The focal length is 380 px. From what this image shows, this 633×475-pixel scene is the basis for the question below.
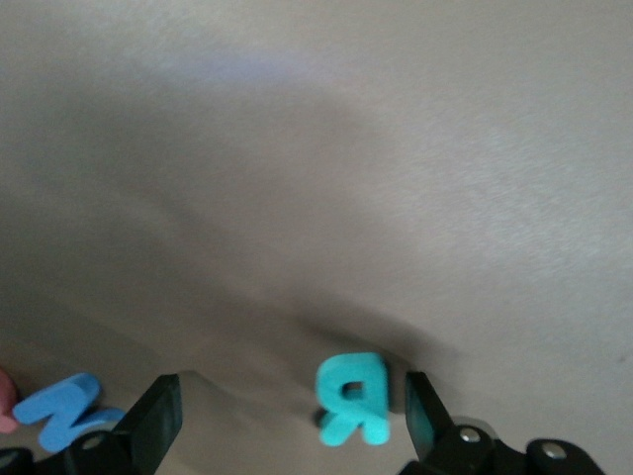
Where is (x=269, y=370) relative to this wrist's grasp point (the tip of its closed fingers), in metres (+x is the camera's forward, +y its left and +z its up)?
(-0.015, 0.008, 0.009)

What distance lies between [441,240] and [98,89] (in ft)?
0.431

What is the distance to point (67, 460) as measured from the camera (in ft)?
0.318

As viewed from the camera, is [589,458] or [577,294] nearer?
[589,458]

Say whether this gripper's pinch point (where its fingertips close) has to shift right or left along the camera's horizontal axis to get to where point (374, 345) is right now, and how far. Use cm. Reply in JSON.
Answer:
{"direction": "right", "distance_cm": 3.2}

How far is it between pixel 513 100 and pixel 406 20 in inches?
1.74

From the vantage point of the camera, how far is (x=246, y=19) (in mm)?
125

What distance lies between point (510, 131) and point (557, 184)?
0.025 metres

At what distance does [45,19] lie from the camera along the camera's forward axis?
129mm

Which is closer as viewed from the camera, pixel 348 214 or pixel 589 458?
pixel 589 458

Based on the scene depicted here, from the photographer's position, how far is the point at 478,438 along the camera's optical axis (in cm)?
10.1

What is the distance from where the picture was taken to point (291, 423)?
0.152m

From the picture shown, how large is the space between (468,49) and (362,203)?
0.198 ft

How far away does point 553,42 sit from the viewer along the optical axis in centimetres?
12.2

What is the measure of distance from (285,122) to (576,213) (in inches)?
4.15

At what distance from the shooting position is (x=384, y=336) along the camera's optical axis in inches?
5.65

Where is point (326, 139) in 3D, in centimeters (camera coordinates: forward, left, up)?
(13.1, -0.3, 3.4)

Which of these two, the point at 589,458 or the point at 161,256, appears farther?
the point at 161,256

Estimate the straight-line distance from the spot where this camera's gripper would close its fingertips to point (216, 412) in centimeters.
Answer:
3.4

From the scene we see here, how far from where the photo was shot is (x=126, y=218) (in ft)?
0.459

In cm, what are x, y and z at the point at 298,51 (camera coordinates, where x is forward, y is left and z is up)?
(12.6, 0.7, 6.2)

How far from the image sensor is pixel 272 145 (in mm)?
132

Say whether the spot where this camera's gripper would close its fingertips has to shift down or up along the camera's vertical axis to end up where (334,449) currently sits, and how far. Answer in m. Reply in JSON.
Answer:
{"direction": "down", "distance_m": 0.025}

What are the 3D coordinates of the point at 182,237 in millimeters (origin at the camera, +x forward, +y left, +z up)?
(140, 50, 1)
